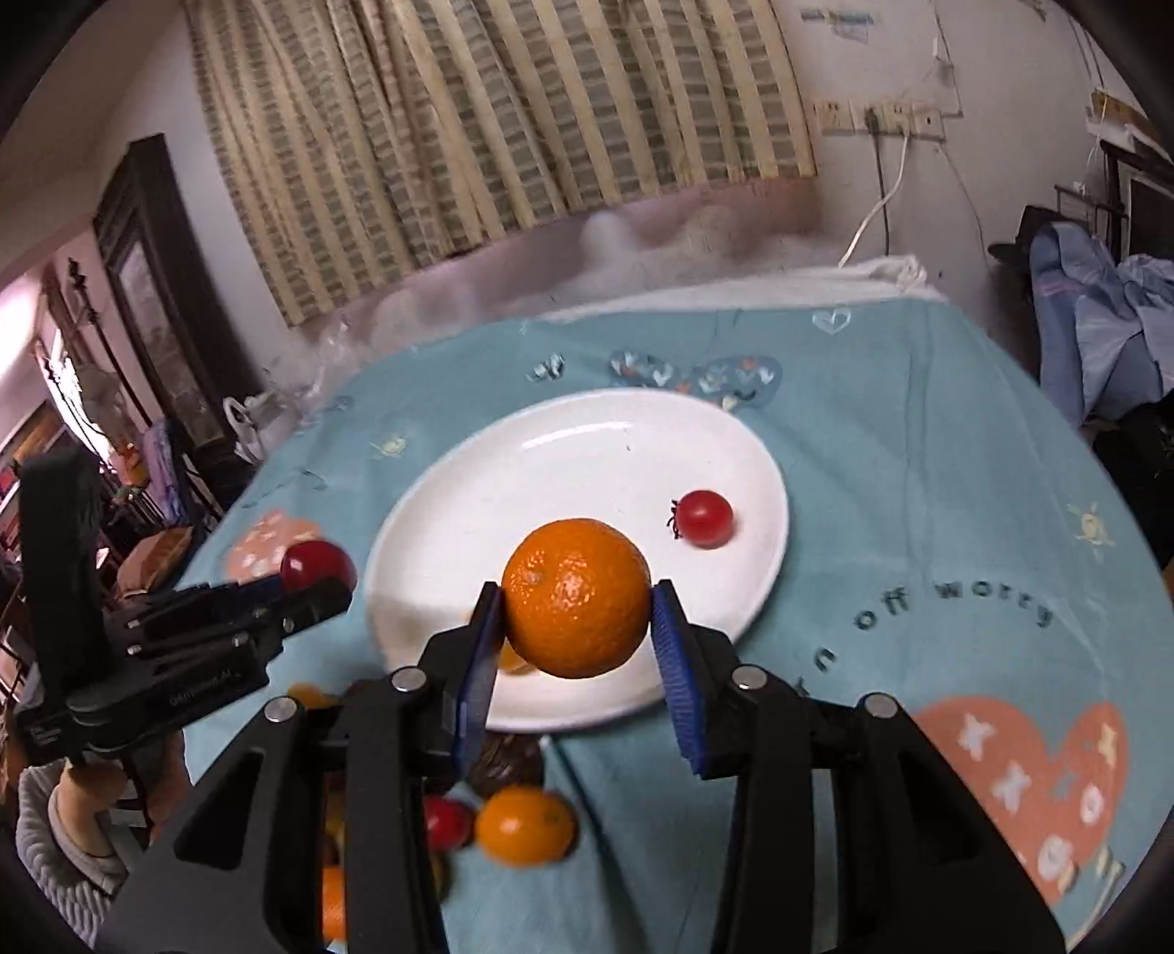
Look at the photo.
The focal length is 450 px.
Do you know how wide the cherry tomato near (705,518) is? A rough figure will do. approximately 3 cm
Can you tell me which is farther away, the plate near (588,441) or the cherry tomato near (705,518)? the plate
